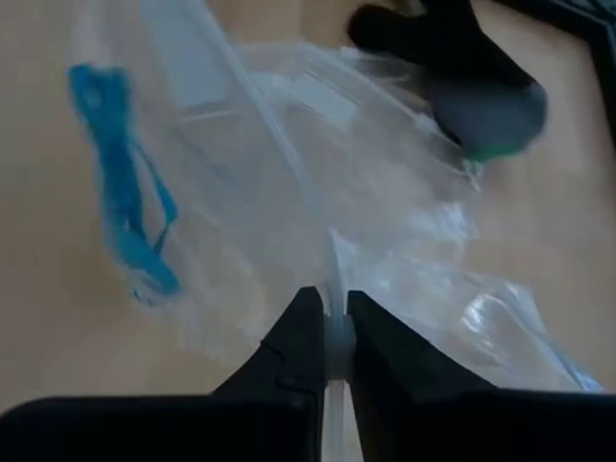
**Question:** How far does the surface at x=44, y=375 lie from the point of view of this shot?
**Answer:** 17.5 centimeters, roughly.

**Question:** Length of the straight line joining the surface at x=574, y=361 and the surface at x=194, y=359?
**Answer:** roughly 24.2 centimeters

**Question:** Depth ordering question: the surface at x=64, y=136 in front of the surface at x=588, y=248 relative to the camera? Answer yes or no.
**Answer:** yes

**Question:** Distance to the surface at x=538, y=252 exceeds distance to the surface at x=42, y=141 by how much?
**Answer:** The surface at x=538, y=252 sits 9.2 centimeters further back.

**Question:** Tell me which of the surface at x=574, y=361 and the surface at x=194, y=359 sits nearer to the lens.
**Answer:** Closer: the surface at x=194, y=359

